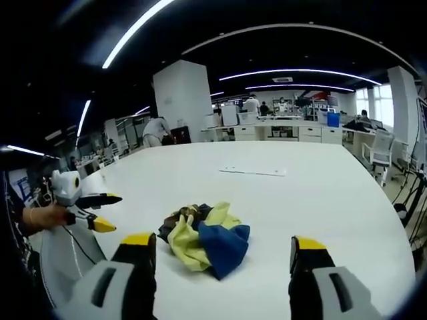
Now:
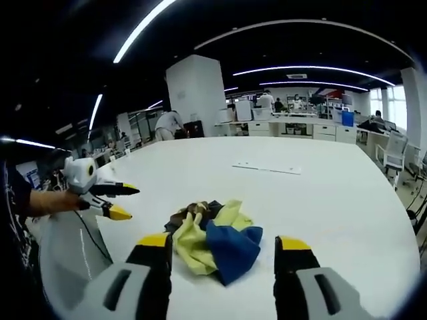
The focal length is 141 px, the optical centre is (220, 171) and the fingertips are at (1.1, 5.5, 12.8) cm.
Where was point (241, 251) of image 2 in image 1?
[231, 248]
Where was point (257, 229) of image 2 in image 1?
[245, 227]
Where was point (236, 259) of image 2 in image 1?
[227, 255]
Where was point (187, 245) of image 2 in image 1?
[182, 244]
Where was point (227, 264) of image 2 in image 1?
[220, 260]
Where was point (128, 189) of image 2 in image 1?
[112, 198]
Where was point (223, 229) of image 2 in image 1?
[214, 228]
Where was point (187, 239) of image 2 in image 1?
[181, 239]
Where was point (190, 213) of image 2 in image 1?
[182, 216]
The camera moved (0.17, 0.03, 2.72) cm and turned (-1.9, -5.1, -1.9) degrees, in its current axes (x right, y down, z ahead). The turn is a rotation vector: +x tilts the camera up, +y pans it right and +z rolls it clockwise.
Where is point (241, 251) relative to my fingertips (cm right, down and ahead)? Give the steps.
In image 1: (231, 248)
Lens distortion: too large to triangulate
Depth ≈ 19.5 cm
Right of the camera ≈ 3.2 cm
Down from the camera ≈ 12.7 cm
From the fingertips = (right, down, depth) - fingertips = (3.2, 12.7, 19.5) - (1.1, 5.5, 12.8) = (2.1, 7.2, 6.7) cm
Is that point where the fingertips would close? no
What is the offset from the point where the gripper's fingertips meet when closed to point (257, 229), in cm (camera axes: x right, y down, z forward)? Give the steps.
In image 1: (245, 227)
Lens distortion: small
With the camera's turn undone = (245, 227) rotated by (1.9, 5.1, 1.9) degrees = (256, 224)
Parallax in y = 224 - 229 = -5 px, too small to triangulate
Depth ≈ 23.9 cm
Right of the camera ≈ 6.8 cm
Down from the camera ≈ 10.8 cm
From the fingertips = (right, down, depth) - fingertips = (6.8, 10.8, 23.9) - (1.1, 5.5, 12.8) = (5.7, 5.3, 11.1) cm
Is that point where the fingertips would close? no
